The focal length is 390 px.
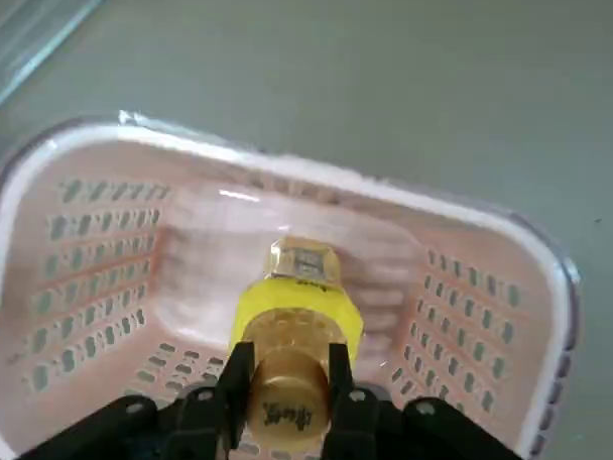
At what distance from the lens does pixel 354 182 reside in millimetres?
191

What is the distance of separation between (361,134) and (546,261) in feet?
0.678

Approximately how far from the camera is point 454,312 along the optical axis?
28.7 cm

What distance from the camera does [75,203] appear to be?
219 millimetres

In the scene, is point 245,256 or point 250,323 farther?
point 245,256

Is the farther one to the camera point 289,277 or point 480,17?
point 480,17

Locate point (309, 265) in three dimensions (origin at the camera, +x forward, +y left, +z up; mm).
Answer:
(232, -2, -21)

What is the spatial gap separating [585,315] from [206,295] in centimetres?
37.2

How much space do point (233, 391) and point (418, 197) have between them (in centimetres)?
12.5

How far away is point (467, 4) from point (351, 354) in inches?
13.05

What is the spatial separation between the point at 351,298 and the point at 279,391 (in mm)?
244

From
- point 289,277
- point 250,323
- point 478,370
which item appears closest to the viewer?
point 250,323

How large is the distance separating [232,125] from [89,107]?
127 millimetres

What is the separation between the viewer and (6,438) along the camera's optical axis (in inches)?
7.75

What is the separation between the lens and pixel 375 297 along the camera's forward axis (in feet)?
1.195

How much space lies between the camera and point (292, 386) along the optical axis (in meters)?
0.127

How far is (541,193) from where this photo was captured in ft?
1.198

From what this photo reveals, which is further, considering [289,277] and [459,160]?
[459,160]

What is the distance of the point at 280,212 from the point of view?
0.353 m

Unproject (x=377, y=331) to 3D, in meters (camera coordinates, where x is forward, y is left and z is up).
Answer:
(0.369, -0.068, -0.097)

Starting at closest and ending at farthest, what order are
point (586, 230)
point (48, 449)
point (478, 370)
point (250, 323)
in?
point (48, 449), point (250, 323), point (478, 370), point (586, 230)

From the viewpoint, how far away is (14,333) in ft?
0.661

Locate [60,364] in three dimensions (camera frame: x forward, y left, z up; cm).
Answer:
(24.0, 15.1, -8.3)
